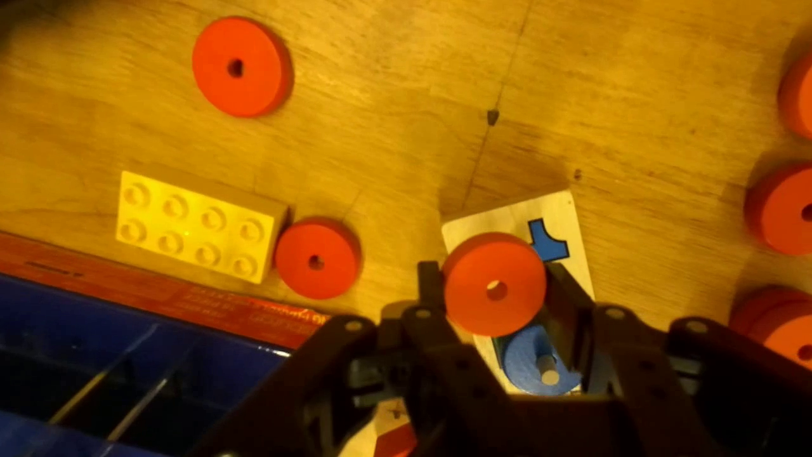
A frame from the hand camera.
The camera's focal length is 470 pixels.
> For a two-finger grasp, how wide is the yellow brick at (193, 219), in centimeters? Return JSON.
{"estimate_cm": 3.5}
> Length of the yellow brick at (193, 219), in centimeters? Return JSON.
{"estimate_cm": 6.3}
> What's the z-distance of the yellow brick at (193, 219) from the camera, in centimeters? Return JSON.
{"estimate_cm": 19.0}
